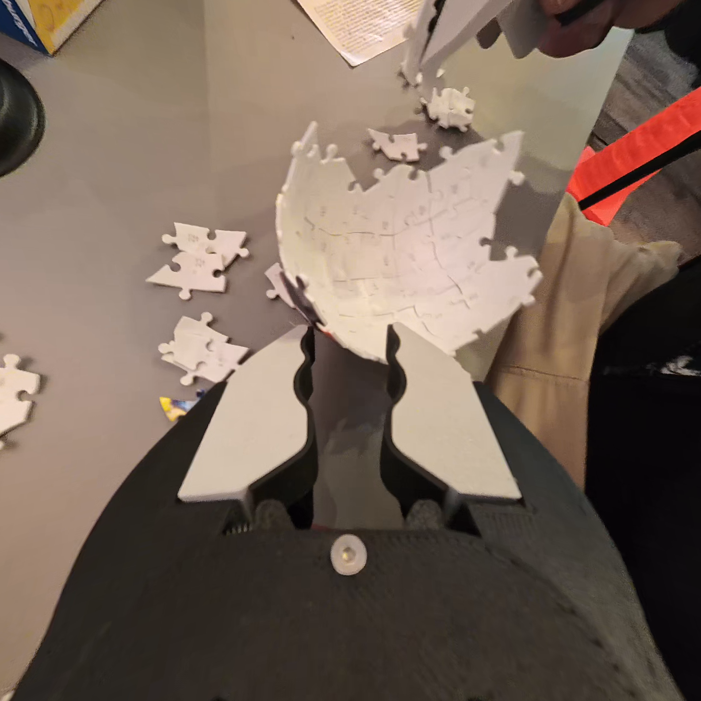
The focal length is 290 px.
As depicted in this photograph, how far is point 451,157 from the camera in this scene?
0.15 m

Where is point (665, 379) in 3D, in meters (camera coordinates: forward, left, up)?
(0.182, -0.195, -0.018)

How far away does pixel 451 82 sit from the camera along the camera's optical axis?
25.4 centimetres

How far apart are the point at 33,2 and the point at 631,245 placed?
18.90 inches

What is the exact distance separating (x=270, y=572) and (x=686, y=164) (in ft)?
8.26

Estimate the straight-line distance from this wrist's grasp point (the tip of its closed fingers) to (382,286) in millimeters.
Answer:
45

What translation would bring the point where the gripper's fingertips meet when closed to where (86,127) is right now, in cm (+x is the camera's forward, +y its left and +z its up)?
(3.2, 15.7, 12.2)

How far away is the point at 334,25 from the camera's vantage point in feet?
0.77

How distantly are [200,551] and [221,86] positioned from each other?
0.27m

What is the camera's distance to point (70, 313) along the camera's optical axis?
0.16 metres

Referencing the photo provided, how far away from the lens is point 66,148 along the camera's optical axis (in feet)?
0.56

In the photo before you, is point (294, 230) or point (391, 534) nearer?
point (391, 534)

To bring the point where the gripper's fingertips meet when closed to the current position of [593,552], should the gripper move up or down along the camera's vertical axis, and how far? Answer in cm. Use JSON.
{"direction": "down", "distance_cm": 4.6}

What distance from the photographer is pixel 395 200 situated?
162mm

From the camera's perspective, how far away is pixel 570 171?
10.62 inches

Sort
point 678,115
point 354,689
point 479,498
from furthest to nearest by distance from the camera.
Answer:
point 678,115, point 479,498, point 354,689

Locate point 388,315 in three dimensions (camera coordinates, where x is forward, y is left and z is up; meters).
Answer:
(0.168, -0.022, 0.020)

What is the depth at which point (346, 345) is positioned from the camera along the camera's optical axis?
0.12 meters

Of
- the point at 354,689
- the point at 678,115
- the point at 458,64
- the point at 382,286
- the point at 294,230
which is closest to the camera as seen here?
the point at 354,689

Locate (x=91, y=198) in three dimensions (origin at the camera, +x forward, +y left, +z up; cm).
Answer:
(16.9, 14.9, 8.7)

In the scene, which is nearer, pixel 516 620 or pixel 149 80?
pixel 516 620

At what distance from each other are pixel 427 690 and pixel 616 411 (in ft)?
0.79

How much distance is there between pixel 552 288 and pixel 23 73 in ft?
1.29

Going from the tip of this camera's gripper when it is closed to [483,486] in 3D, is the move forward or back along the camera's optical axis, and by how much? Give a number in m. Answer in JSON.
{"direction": "back", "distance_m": 0.080}

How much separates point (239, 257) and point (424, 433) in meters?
0.16

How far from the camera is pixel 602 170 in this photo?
3.867ft

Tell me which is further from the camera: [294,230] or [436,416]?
[294,230]
